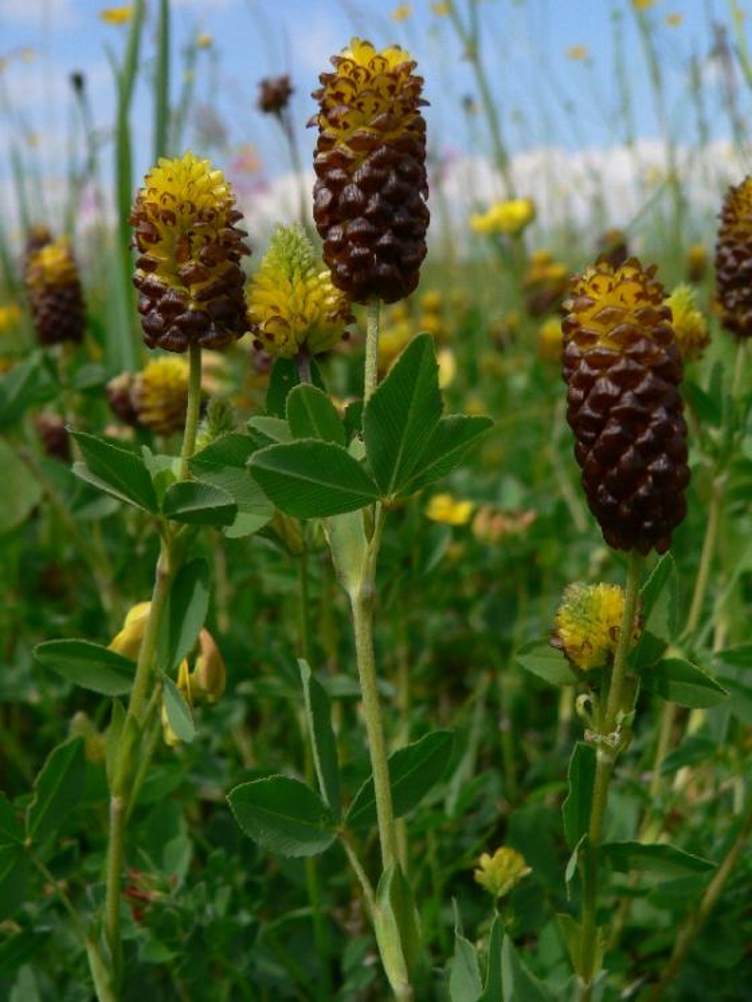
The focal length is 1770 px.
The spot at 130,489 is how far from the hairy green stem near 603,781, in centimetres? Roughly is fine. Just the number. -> 4
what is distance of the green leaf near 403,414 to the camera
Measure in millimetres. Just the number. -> 131
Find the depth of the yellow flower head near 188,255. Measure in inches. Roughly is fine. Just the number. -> 6
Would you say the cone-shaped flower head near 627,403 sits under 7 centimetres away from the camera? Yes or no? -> no
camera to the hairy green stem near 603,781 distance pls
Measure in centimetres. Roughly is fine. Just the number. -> 14
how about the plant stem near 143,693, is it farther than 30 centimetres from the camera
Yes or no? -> no
